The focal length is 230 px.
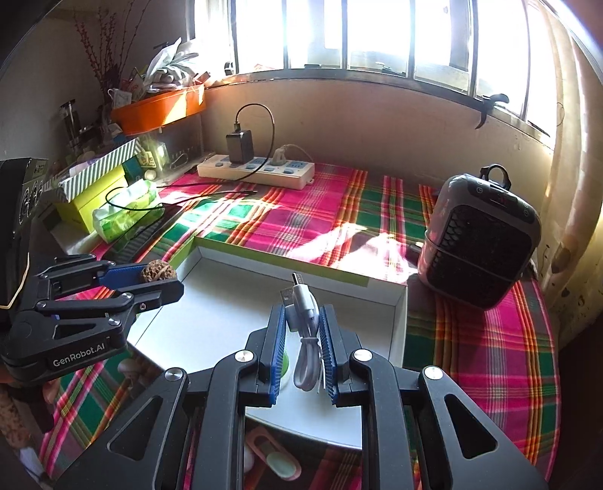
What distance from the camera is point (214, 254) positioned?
0.872 ft

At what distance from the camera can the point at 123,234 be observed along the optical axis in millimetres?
319

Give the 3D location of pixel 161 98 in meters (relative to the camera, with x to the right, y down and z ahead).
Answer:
(-0.304, -0.338, 0.355)

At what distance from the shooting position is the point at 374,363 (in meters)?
0.07

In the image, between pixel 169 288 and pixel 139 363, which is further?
pixel 139 363

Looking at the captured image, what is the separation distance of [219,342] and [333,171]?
0.39m

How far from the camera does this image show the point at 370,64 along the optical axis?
1.162 ft

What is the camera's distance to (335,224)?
0.32 m

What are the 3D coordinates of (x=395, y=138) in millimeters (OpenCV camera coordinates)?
(203, -242, 422)

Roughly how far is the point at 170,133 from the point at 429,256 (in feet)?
1.96

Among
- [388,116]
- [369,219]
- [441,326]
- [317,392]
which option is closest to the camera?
[317,392]

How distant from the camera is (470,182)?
15.5 cm

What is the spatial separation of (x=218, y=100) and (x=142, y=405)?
26.33 inches

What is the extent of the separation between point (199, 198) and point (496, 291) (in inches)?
18.34

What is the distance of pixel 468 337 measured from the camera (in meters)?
0.18

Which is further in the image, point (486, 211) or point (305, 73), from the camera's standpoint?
point (305, 73)

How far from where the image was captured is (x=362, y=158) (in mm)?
479
